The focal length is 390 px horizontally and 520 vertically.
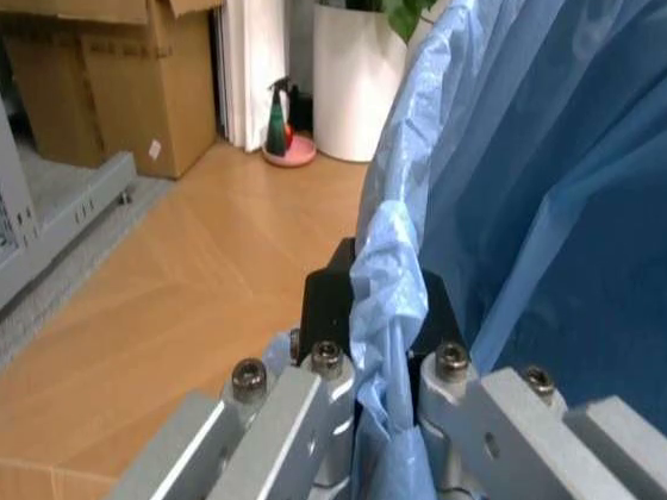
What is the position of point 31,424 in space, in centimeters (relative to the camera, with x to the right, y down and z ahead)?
(-50.3, 21.8, 63.7)

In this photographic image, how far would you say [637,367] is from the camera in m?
0.199

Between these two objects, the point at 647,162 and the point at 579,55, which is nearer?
the point at 579,55

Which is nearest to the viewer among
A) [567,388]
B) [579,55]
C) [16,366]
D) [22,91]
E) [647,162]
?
[579,55]

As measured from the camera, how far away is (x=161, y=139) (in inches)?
49.79

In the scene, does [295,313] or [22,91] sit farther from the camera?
[22,91]

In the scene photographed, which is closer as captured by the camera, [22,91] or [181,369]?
[181,369]

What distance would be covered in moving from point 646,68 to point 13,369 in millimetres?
941

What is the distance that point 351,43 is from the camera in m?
1.342

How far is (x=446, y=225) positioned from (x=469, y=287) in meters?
0.038

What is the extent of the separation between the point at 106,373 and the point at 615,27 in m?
0.821

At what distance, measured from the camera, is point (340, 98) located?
1425mm

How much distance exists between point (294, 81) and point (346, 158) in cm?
55.4

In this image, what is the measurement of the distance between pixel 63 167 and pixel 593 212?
1571 millimetres

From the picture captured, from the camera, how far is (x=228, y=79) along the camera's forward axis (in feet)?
4.830

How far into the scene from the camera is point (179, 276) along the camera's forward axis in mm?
945

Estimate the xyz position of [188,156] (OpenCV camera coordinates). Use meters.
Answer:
(-0.510, -0.246, 1.368)

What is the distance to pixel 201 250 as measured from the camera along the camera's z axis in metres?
1.029

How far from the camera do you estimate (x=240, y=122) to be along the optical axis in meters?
1.498

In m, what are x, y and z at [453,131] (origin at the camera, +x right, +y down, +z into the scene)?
(0.045, -0.033, 0.146)

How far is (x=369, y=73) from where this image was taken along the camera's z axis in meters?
1.376

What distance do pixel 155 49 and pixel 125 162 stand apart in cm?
26.9

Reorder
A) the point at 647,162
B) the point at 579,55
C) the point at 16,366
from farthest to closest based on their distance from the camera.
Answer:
1. the point at 16,366
2. the point at 647,162
3. the point at 579,55
